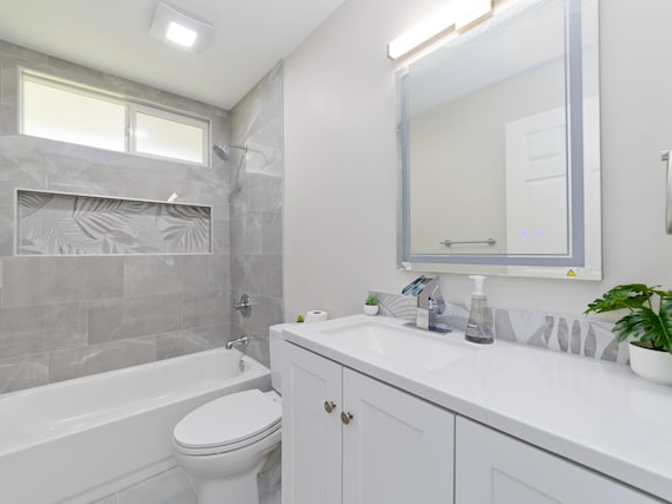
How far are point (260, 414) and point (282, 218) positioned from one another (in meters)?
1.20

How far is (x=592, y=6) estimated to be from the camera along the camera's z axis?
0.84 metres

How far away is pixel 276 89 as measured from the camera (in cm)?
208

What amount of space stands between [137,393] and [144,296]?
2.33 ft

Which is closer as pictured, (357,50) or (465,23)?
(465,23)

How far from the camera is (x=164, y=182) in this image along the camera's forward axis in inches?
90.6

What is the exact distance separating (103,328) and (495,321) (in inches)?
97.8

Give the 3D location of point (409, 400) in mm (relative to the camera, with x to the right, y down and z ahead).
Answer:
(157, 327, 654)

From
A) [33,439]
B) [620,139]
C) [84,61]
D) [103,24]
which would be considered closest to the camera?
[620,139]

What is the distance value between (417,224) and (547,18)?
0.73 m

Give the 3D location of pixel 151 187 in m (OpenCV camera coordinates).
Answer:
(-1.47, -0.52, 2.24)

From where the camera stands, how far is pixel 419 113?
4.06 feet

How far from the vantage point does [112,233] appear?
2129 millimetres

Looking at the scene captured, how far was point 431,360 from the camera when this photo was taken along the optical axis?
99 cm

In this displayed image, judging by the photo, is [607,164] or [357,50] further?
[357,50]

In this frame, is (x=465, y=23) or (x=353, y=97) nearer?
(x=465, y=23)

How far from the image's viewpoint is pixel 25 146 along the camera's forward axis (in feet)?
5.82

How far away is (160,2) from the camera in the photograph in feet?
4.92

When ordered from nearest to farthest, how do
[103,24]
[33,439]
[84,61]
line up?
[33,439] < [103,24] < [84,61]

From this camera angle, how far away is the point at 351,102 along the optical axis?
5.00 feet

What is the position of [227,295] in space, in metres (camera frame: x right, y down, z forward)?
(-1.01, 0.40, 2.65)

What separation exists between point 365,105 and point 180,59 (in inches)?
58.1

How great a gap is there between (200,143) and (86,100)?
2.72 feet
